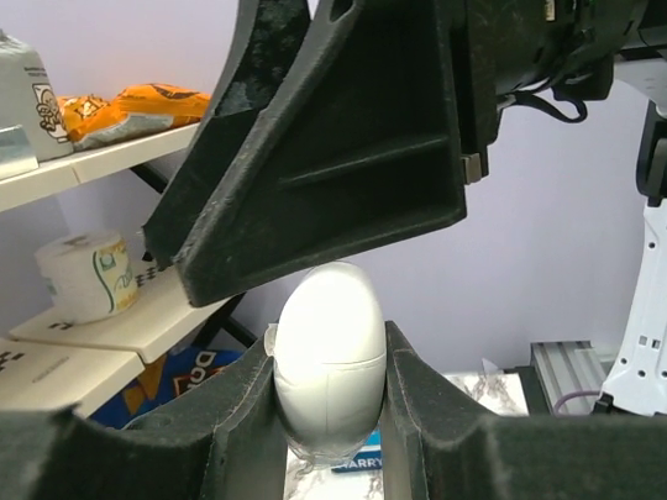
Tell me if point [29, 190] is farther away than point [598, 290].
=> no
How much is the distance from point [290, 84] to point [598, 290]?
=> About 0.737 m.
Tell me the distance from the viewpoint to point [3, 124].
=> 0.509 m from the camera.
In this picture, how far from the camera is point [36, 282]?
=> About 0.725 m.
